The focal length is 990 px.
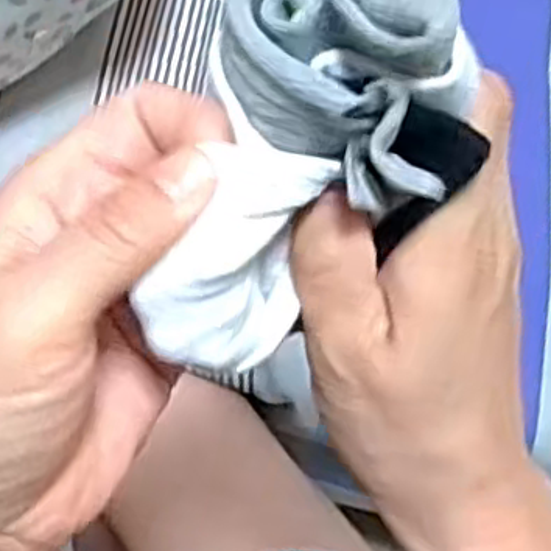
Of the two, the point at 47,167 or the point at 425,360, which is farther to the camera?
the point at 425,360

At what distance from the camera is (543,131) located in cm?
64.9

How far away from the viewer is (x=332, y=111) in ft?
0.712

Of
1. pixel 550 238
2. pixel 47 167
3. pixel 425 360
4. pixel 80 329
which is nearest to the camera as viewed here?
pixel 80 329

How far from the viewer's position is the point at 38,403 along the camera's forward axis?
0.202m

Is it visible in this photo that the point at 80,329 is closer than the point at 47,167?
Yes

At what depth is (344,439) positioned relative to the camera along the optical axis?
10.25 inches

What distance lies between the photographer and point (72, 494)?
0.760ft

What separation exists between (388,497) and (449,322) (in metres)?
0.051

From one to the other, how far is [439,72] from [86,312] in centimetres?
9.5

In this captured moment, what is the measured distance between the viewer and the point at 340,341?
249mm

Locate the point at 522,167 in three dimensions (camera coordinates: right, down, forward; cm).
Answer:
(15.9, -7.0, 63.7)

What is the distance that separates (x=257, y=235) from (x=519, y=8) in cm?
53.9

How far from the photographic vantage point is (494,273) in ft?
0.838

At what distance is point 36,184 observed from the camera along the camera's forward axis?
0.225m

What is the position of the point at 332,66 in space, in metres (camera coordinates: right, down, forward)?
(0.014, -0.050, 0.233)

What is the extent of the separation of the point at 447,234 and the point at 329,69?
0.051 metres

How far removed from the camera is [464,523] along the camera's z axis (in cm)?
26.6

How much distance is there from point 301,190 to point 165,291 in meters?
0.040

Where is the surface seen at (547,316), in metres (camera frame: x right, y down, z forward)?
(0.164, 0.025, 0.603)

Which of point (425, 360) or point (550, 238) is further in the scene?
point (550, 238)

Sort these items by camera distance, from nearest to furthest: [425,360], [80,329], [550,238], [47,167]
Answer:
[80,329], [47,167], [425,360], [550,238]
